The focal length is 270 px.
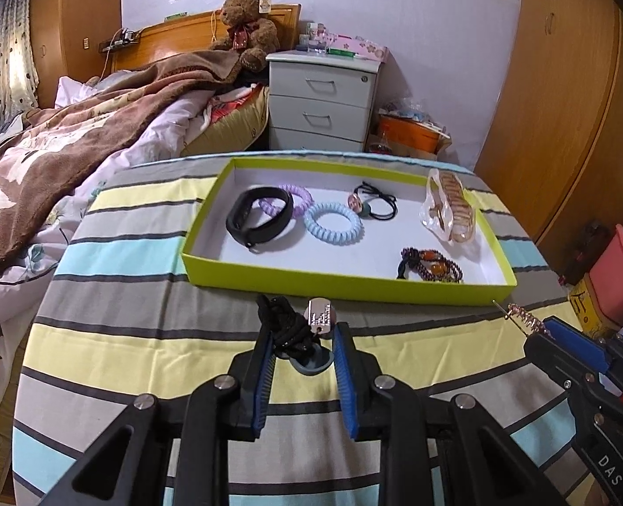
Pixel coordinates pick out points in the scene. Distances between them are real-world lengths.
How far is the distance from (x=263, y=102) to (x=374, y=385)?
1.07m

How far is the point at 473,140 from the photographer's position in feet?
3.82

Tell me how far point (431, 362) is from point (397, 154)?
110.7 cm

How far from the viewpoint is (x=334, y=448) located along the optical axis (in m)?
0.13

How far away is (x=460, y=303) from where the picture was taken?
20.0cm

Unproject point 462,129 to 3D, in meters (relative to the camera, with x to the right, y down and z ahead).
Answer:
(0.796, -0.652, 1.149)

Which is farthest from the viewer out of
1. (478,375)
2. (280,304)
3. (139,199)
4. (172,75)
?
(172,75)

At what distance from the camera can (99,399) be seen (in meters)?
0.12

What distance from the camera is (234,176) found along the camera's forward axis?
11.23 inches

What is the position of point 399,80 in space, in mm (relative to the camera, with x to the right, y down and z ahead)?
(436, -854, 1082)

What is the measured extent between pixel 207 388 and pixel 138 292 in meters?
0.16

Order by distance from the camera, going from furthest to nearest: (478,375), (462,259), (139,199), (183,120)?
(183,120) > (139,199) > (462,259) > (478,375)

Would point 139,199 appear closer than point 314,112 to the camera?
Yes

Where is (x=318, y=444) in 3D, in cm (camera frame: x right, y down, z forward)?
(0.5, 11.2, 12.9)

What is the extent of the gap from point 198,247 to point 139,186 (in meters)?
0.17

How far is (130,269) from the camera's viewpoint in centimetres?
19.9

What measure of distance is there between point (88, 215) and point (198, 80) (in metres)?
0.68

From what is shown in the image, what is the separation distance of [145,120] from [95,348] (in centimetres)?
64.2

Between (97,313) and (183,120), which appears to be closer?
(97,313)

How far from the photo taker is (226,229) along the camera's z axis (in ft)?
0.78

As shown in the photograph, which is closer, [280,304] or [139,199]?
[280,304]

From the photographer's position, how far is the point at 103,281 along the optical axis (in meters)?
0.19

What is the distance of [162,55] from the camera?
1170 millimetres
